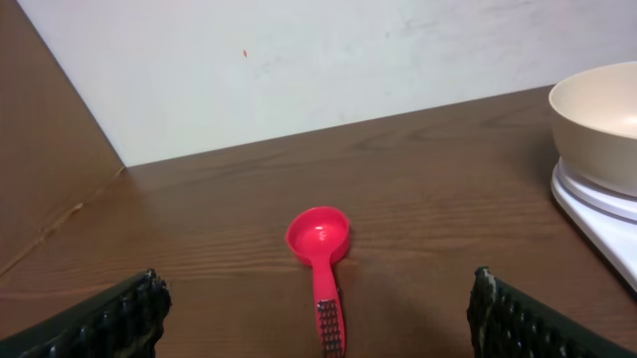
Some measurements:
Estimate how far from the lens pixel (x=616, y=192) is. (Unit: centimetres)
That's 25.8 centimetres.

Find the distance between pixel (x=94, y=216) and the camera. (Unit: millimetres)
I'd say 546 millimetres.

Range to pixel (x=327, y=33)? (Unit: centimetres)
It's roughly 53.0 centimetres from the lens.

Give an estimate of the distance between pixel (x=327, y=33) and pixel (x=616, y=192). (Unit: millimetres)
Around 434 millimetres, point to point.

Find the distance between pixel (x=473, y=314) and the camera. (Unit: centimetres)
About 10.0 centimetres from the camera.

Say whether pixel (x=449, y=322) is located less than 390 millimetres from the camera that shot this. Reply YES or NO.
YES

